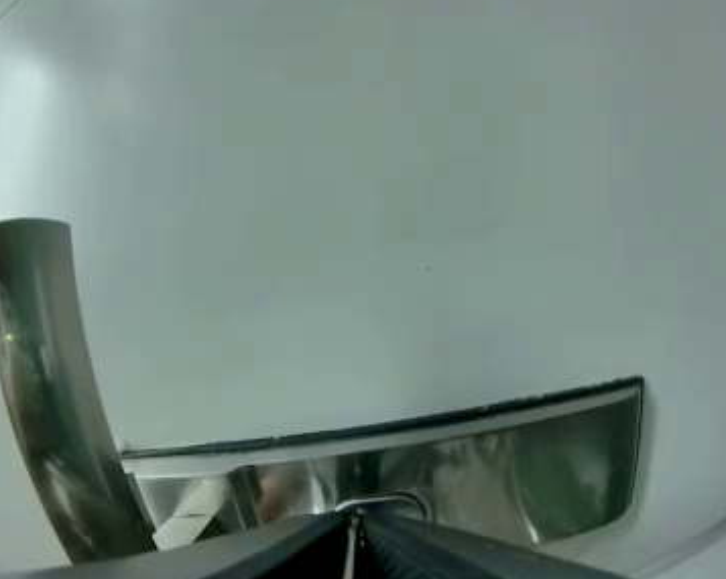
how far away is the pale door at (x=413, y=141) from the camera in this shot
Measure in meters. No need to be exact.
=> 0.13 m
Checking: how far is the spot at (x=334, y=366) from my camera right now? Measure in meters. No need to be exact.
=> 0.12 m
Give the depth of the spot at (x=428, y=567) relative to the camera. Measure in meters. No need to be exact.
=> 0.06 m
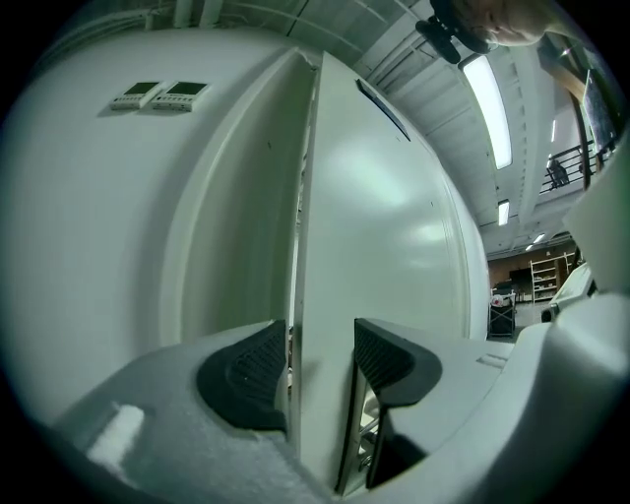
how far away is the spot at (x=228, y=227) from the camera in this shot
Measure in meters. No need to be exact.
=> 0.14 m
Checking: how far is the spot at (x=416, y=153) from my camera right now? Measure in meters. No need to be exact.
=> 0.43 m
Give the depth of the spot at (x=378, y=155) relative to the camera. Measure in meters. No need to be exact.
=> 0.19 m
